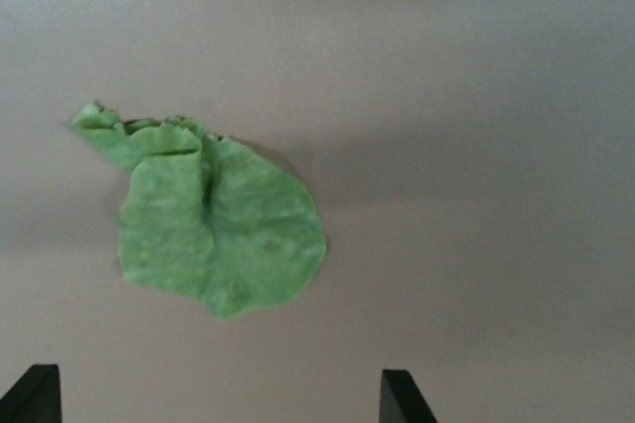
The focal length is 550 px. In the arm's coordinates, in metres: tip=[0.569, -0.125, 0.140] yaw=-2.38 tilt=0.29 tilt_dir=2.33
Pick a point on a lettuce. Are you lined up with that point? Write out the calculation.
Lettuce: pixel (216, 220)
Spot straight below the gripper: (235, 215)
Offset right in the image ≈ -0.010 m
Offset up in the image ≈ -0.003 m
Image right, in the arm's axes = (cos(yaw), sin(yaw)) = (cos(-2.38), sin(-2.38)) = (-0.724, -0.690)
Image up, in the arm's axes = (-sin(yaw), cos(yaw)) = (0.690, -0.724)
Move = offset right · image right + offset up · image up = -0.010 · (-0.724, -0.690) + (-0.003) · (0.690, -0.724) = (0.005, 0.009) m
Goal = tip + move = (0.569, -0.125) + (0.005, 0.009) = (0.574, -0.116) m
Length of the move = √(0.005² + 0.009²) = 0.010 m
Lined up (within 0.02 m)? 0.010 < 0.02, so yes
